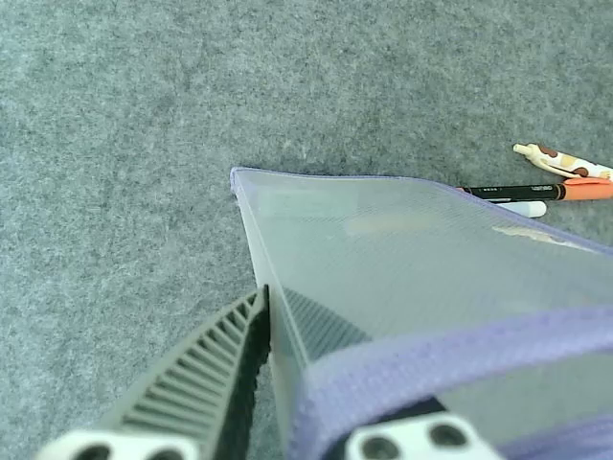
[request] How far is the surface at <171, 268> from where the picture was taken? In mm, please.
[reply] 230 millimetres
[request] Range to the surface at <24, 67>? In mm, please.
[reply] 221 millimetres
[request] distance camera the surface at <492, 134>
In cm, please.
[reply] 26.0 centimetres
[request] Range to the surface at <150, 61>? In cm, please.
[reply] 23.0 centimetres
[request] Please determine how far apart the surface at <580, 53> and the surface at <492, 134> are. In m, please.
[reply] 0.081 metres
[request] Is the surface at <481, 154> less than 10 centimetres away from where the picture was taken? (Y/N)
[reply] N
